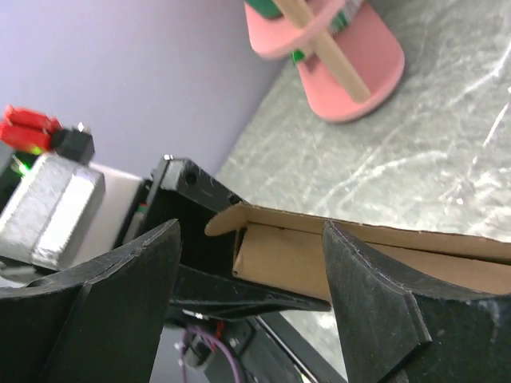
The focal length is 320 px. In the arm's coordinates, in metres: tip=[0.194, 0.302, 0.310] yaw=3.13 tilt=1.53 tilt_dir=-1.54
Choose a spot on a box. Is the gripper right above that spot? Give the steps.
Box: pixel (279, 246)
Where the gripper would land: (287, 248)
Offset right in the image ≈ -0.004 m
Offset up in the image ≈ 0.002 m
Image right, in the arm's axes = (cos(yaw), sin(yaw)) = (cos(3.13), sin(3.13)) = (-1.000, 0.012)
Image up, in the arm's axes = (-sin(yaw), cos(yaw)) = (-0.012, -1.000)
Move = offset right × image right + offset up × image up = -0.004 × (-1.000, 0.012) + 0.002 × (-0.012, -1.000) = (0.004, -0.002) m
New position = tip + move = (0.194, 0.302) + (0.004, -0.002) = (0.198, 0.300) m
Length of the move = √(0.004² + (-0.002)²) = 0.004 m
Lined up (within 0.02 m)? 0.004 < 0.02, so yes
